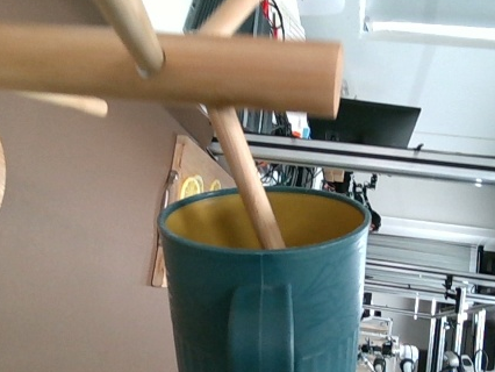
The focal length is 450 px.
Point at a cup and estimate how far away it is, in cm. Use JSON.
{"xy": [263, 319], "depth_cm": 12.6}
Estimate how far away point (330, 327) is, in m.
0.152
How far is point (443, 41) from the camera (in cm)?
307.4
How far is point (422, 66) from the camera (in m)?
3.398
